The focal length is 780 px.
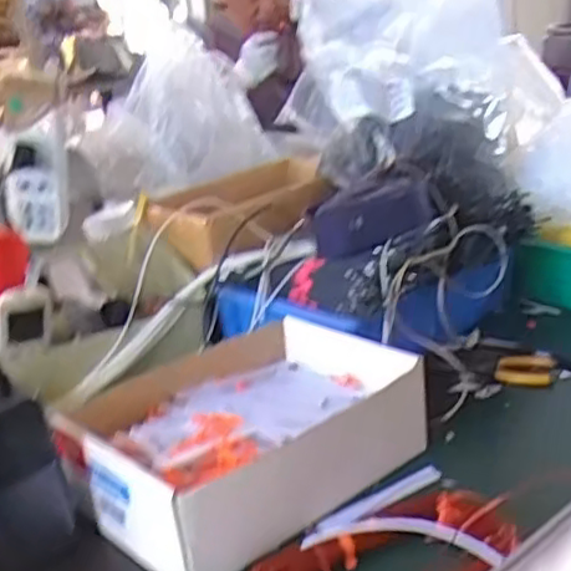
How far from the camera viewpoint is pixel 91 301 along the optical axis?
79.2cm

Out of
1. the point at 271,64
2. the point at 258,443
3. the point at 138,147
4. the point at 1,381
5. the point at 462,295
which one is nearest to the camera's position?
the point at 1,381

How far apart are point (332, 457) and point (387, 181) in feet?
1.24

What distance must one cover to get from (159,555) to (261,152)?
42.99 inches

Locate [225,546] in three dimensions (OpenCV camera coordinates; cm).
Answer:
(-3.9, 17.1, 49.9)

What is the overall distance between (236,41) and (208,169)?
92.6 centimetres

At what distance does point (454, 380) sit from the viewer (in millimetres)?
746

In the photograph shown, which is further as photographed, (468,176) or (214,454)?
(468,176)

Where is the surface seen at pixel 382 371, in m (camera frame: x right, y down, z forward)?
(0.080, 0.071, 0.637)

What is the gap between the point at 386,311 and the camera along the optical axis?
70.0 centimetres

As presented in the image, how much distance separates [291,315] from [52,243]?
0.28 metres

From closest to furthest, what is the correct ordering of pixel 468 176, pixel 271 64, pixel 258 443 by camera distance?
1. pixel 258 443
2. pixel 468 176
3. pixel 271 64

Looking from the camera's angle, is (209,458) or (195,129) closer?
(209,458)

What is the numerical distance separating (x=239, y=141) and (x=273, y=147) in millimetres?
64

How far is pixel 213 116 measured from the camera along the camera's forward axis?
1.44 meters

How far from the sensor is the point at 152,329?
779 millimetres

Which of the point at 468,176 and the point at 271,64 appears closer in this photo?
the point at 468,176

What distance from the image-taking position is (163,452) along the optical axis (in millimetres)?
567

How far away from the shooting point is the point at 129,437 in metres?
0.58

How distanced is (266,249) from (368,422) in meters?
0.31

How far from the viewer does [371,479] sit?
1.939 feet

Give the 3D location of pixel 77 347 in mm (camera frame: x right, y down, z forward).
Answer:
(-207, 62, 777)

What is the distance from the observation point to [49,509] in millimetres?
554
